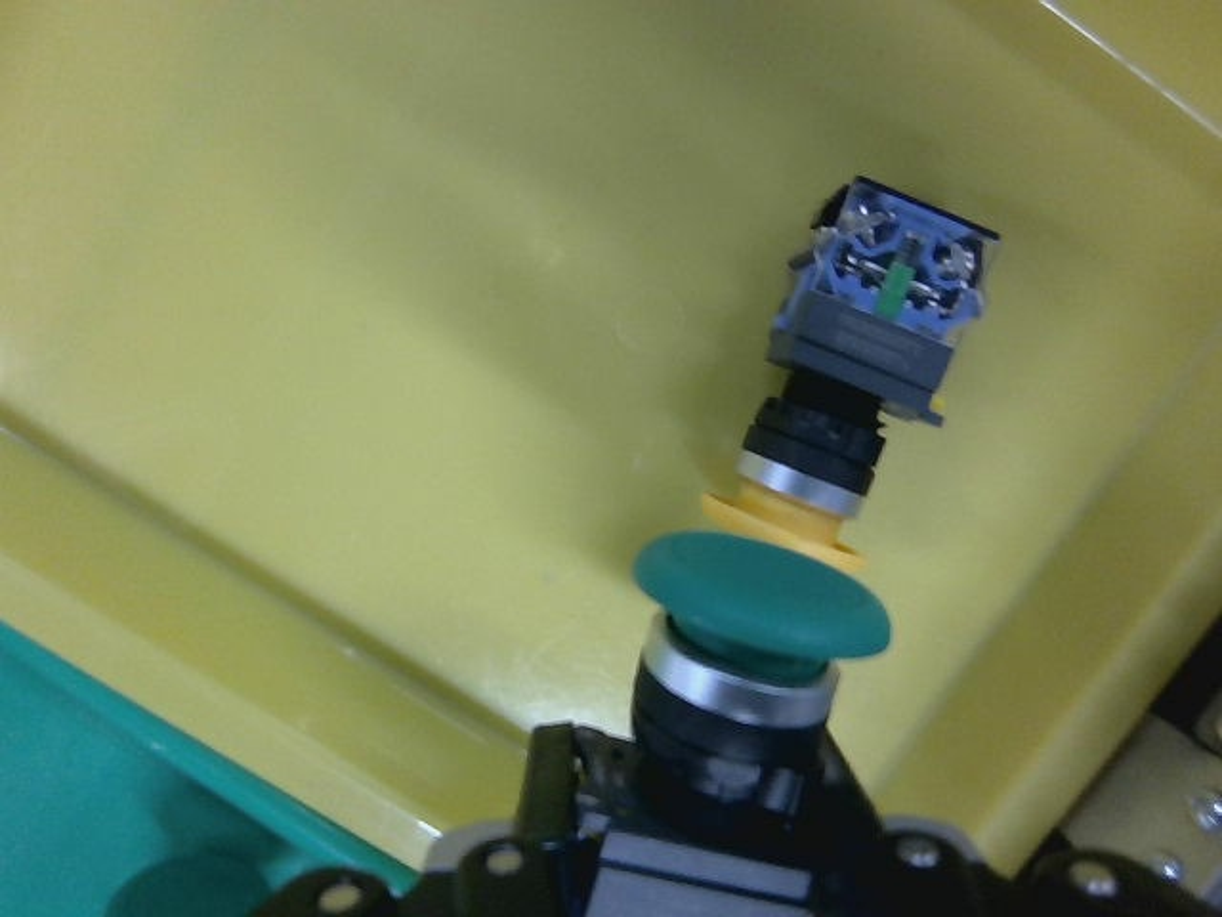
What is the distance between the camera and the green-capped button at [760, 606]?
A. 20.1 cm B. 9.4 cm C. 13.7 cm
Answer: C
